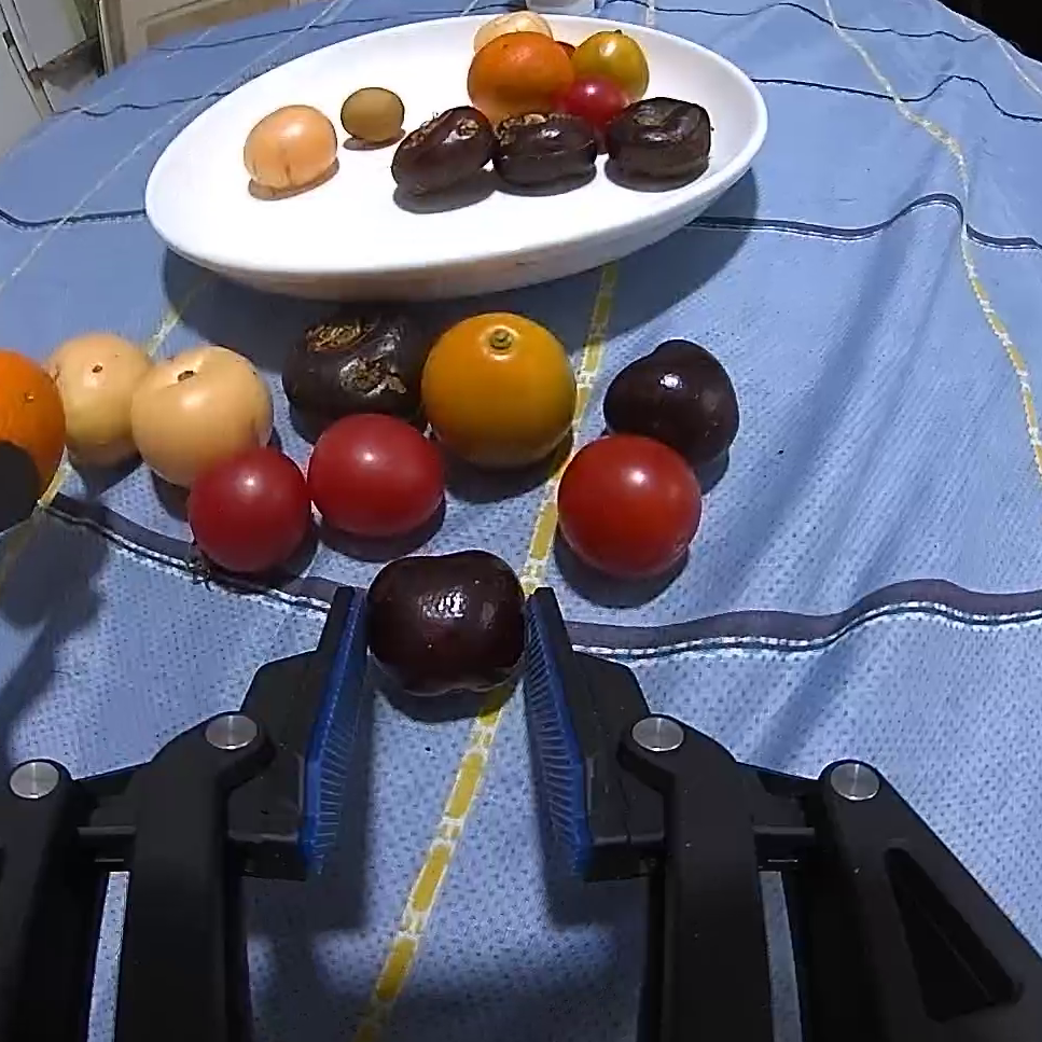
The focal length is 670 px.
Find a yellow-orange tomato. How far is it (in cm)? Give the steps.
Position in the image: (499, 380)
Edge pixels: (498, 313), (498, 468)
Size in pixels = 468 - 313 = 155 px
Physical size: about 3.5 cm
Depth = focal length * physical size / size in pixels = 670 * 3.5 / 155 = 15.1 cm
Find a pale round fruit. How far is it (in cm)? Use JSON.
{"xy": [98, 371], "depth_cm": 17.1}
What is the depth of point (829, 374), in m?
0.17
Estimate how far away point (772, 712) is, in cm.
11.3
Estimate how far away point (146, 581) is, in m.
0.16
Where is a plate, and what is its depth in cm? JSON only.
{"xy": [337, 239], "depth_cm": 23.4}
